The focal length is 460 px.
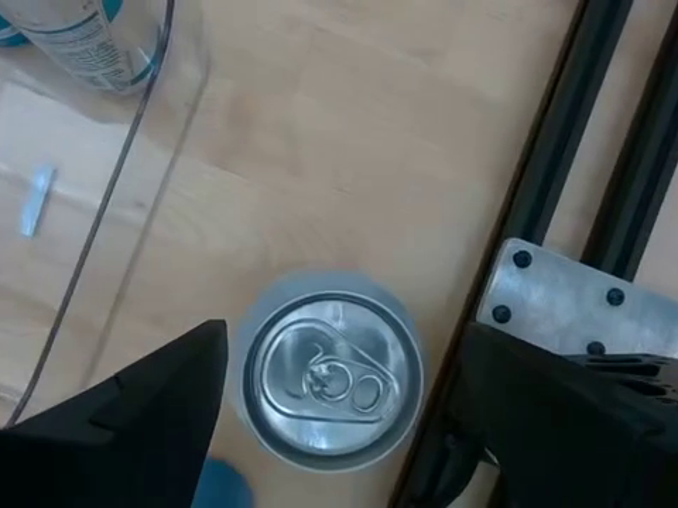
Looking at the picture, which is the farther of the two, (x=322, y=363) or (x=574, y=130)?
(x=574, y=130)

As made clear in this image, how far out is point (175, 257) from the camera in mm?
249

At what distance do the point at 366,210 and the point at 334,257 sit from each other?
3.2cm

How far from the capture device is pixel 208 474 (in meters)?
0.24

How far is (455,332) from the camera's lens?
0.27 m

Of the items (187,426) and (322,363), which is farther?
(322,363)

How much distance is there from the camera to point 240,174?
0.25 metres

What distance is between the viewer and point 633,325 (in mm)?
256

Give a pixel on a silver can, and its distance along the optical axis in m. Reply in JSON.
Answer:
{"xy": [331, 370], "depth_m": 0.136}

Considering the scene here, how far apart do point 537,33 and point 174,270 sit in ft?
0.82

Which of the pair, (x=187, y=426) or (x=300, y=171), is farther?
(x=300, y=171)

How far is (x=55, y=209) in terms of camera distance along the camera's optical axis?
24.1 cm

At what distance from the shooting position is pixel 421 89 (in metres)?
0.27

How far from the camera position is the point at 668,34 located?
27.5 centimetres

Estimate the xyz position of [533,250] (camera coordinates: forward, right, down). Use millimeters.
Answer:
(250, 102, -2)

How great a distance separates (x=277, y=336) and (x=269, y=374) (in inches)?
0.45

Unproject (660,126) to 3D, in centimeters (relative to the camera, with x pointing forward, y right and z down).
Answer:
(26.6, 17.8, -7.1)

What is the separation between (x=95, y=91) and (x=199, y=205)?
3.35 inches

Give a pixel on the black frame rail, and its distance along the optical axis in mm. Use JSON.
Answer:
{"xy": [664, 140], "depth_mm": 266}
